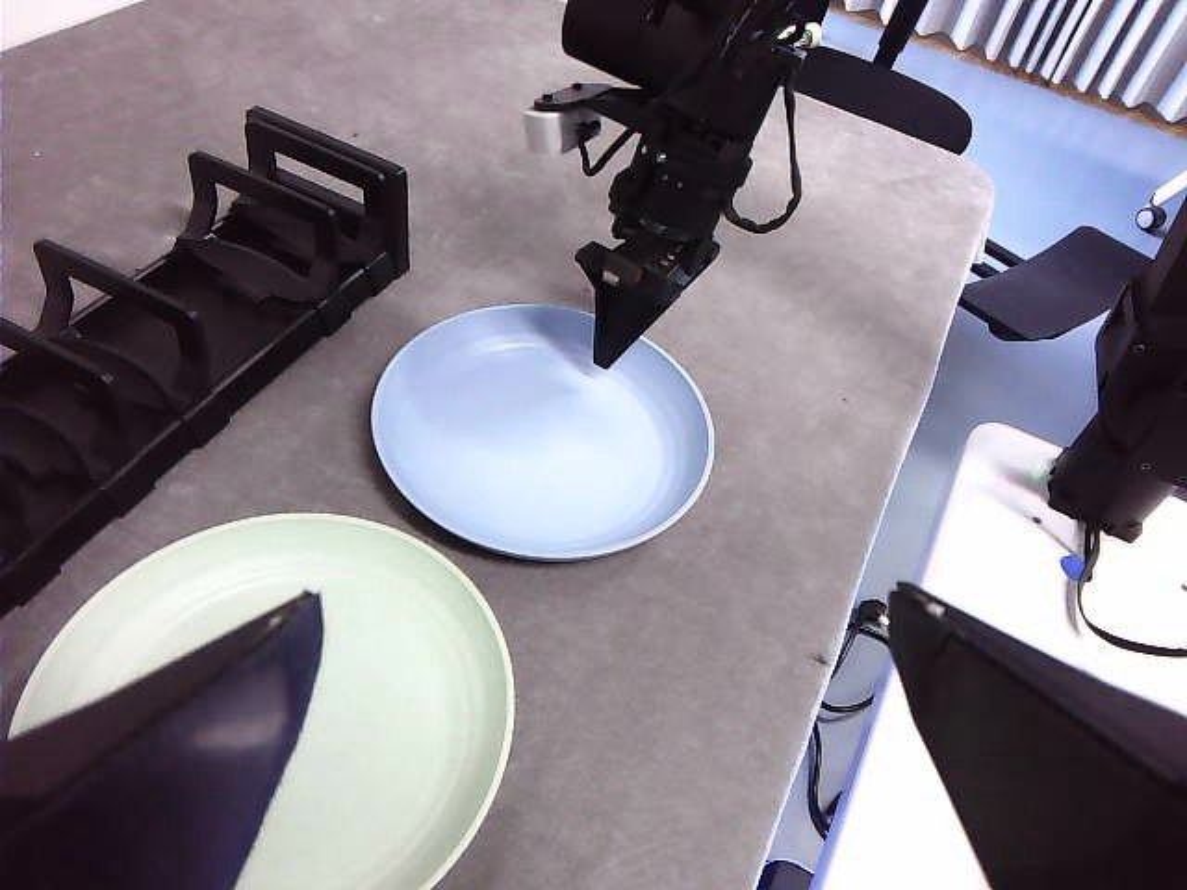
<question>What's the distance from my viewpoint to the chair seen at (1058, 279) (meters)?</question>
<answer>Approx. 1.374 meters</answer>
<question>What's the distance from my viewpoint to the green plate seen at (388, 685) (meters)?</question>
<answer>Approx. 0.394 meters</answer>
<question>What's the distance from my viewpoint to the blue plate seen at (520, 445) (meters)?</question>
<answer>Approx. 0.507 meters</answer>
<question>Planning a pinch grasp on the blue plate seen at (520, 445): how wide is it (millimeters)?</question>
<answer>Approx. 202 millimeters</answer>
